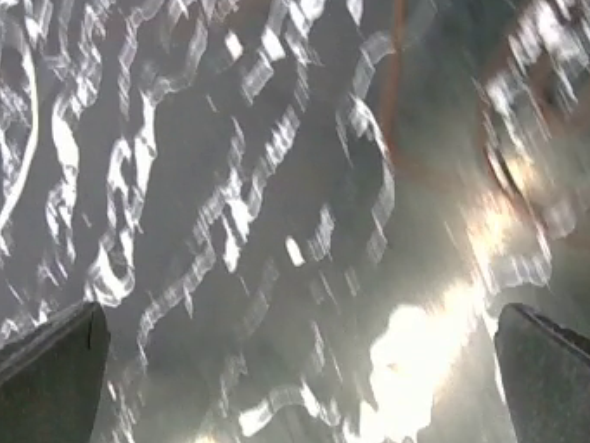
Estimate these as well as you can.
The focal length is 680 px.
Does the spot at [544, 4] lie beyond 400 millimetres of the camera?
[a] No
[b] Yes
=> [a]
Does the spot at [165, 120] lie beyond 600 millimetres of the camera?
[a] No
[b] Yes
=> [a]
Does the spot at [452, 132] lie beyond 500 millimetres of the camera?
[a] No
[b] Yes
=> [a]
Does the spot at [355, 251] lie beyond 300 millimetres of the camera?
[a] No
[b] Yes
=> [a]
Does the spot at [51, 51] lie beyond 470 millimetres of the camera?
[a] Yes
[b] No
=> [b]
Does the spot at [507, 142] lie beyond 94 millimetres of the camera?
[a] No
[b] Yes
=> [b]
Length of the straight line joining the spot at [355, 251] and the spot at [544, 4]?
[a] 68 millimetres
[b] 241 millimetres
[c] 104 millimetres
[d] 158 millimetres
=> [c]
